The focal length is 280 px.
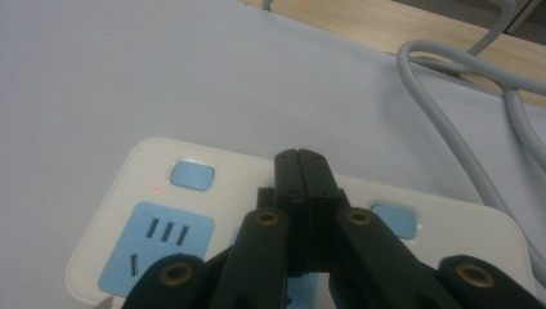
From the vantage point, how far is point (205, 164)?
0.402ft

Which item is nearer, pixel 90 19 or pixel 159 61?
pixel 159 61

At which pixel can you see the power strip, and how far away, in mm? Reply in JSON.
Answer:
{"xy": [160, 155], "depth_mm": 125}

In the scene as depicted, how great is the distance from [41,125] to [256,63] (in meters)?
0.14

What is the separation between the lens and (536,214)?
14.1 centimetres

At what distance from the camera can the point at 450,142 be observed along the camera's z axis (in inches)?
5.53

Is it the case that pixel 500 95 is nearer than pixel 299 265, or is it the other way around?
pixel 299 265

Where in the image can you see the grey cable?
(451, 140)

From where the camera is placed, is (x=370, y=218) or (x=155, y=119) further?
(x=155, y=119)

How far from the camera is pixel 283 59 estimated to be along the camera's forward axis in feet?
0.64

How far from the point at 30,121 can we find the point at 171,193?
126mm

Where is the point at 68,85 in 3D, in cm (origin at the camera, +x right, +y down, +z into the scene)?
(-13.6, -4.6, 18.5)

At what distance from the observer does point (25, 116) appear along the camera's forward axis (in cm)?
17.3

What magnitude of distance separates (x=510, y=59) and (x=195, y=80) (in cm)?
24.7

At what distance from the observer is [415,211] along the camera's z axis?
112mm

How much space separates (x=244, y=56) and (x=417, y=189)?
141 mm

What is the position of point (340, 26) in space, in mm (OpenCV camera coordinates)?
(59, -110, 241)

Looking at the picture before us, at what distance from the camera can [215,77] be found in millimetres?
188

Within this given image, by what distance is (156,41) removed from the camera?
206mm
